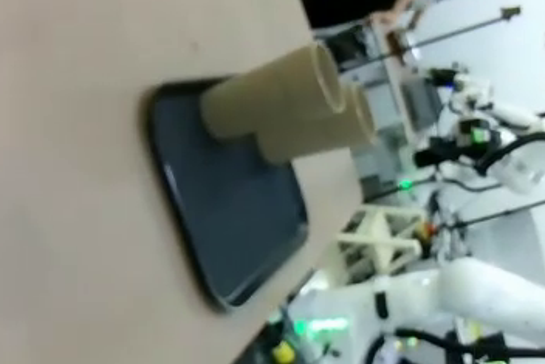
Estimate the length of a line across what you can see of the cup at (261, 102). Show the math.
Real span: about 17.0 cm
Endpoints: (207, 125), (336, 73)
Span in pixels = sqrt((336 - 207)^2 + (125 - 73)^2) = 139 px
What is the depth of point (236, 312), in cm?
63.3
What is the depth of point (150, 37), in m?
0.620
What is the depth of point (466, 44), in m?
3.115
